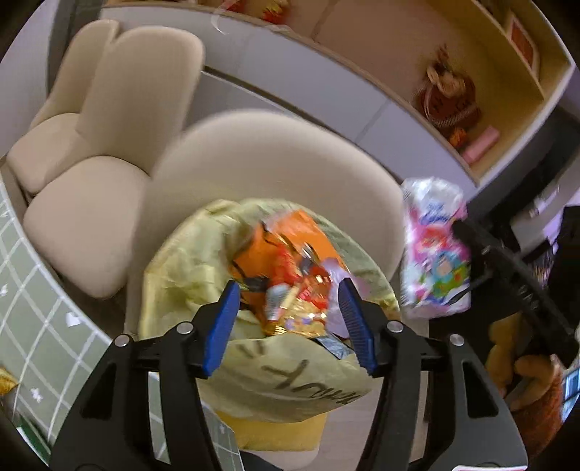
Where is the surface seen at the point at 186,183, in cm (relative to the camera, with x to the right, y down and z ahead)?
(-9.9, -4.6, 19.9)

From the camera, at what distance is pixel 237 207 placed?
0.679ft

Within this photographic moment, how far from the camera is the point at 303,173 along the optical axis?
24.6cm

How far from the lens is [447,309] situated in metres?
0.142

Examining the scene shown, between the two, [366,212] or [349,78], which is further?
[349,78]

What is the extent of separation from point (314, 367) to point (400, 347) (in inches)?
2.83

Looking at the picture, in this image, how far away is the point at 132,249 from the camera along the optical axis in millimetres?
230

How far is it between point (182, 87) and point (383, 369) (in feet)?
1.986

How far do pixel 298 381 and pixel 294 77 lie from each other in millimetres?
633

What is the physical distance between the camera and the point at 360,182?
0.870 ft

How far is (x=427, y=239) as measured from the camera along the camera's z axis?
0.158m

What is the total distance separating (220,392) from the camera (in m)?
0.151

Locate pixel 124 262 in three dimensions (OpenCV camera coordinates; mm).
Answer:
(-429, 84, 467)

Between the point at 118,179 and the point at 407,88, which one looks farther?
the point at 407,88

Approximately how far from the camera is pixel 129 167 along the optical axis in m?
0.592

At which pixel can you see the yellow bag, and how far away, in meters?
(189, 275), 0.152 meters

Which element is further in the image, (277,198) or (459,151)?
(459,151)

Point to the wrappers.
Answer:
[290, 286]

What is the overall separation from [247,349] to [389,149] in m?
0.632
